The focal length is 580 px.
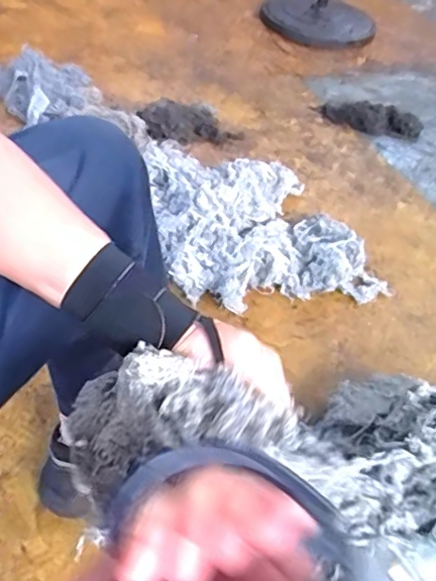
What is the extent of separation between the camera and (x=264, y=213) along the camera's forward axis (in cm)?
114.0

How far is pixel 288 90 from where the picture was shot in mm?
1673

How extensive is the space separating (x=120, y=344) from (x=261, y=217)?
2.530ft

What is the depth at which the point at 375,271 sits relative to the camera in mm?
1134

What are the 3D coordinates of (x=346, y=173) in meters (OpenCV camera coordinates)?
(0.312, -0.283, 1.377)

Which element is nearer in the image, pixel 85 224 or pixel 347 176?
pixel 85 224

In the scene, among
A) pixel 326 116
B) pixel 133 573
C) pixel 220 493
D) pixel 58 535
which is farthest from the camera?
pixel 326 116

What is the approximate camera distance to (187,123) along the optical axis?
142.2cm

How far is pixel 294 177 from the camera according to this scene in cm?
128.9

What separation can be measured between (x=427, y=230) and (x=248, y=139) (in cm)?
50.3

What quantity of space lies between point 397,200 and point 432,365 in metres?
0.476

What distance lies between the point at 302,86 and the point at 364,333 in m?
0.961

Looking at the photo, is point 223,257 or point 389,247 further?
point 389,247

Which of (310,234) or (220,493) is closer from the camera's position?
(220,493)

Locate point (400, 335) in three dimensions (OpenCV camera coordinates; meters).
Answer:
(0.325, 0.079, 1.031)

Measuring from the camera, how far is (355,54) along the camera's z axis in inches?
72.99

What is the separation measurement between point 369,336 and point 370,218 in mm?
340

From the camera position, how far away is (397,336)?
1.030 meters

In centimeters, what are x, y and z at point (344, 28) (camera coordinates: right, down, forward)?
(43.6, -90.0, 192.0)

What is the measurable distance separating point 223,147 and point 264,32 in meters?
0.793

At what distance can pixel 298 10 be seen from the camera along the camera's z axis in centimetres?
199.5

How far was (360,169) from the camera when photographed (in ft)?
4.545

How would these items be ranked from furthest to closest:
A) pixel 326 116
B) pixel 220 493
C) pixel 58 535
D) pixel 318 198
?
1. pixel 326 116
2. pixel 318 198
3. pixel 58 535
4. pixel 220 493
